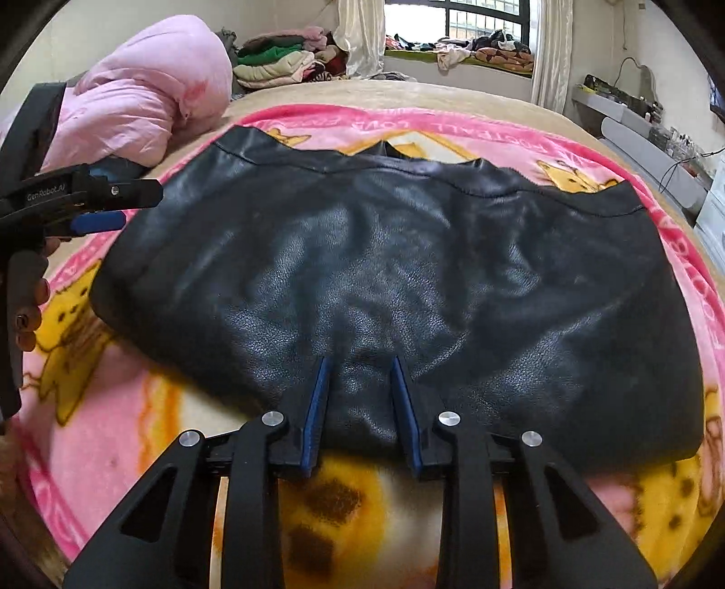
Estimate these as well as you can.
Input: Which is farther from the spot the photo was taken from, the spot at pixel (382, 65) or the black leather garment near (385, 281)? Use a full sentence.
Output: Comparing how far the spot at pixel (382, 65) and the black leather garment near (385, 281) are from the camera, the farther is the spot at pixel (382, 65).
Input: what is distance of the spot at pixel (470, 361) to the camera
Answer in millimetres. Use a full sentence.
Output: The spot at pixel (470, 361) has a depth from the camera of 114 millimeters.
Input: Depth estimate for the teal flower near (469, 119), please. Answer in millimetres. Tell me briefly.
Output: I can't spot any teal flower.
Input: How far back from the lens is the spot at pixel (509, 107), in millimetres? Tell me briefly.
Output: The depth of the spot at pixel (509, 107) is 784 millimeters.
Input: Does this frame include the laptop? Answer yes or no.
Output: No.
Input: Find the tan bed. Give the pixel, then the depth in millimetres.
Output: (316, 92), 989 millimeters
